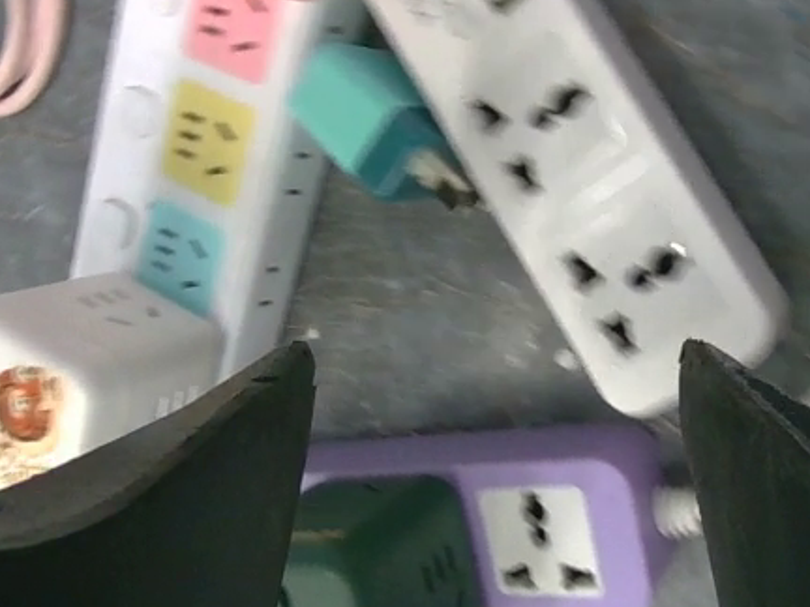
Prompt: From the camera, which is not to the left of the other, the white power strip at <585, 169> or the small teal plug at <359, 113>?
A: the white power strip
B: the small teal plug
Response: A

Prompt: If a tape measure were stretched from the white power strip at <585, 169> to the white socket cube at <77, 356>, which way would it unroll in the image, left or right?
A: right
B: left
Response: B

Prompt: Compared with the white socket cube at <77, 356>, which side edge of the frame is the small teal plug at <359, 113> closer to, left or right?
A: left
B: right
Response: B

